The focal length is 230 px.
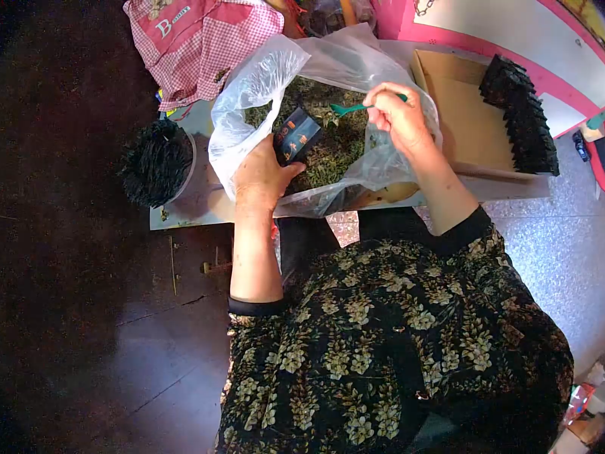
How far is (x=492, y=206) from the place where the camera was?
862 mm

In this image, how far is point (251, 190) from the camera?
28.8 centimetres

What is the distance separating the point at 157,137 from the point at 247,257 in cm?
29.9

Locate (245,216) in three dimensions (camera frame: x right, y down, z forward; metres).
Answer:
(-0.072, -0.014, 0.288)

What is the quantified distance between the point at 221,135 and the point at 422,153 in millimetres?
265

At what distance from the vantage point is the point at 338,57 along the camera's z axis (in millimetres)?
348

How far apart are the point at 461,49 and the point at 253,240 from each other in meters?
0.81

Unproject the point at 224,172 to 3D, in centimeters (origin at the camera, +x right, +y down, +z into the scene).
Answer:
(-11.3, -7.8, 31.4)

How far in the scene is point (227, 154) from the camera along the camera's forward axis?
0.30 meters

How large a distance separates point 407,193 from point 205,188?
1.393 feet

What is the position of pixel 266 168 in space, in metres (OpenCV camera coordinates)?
(-0.047, -0.076, 0.294)

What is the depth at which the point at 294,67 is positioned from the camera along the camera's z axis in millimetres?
237

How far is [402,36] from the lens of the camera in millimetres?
430

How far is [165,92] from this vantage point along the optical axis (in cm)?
47.4

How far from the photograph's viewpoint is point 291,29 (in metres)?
0.48

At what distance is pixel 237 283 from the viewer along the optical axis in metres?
0.30

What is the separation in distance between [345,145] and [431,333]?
0.34 meters

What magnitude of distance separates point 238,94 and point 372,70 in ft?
0.78
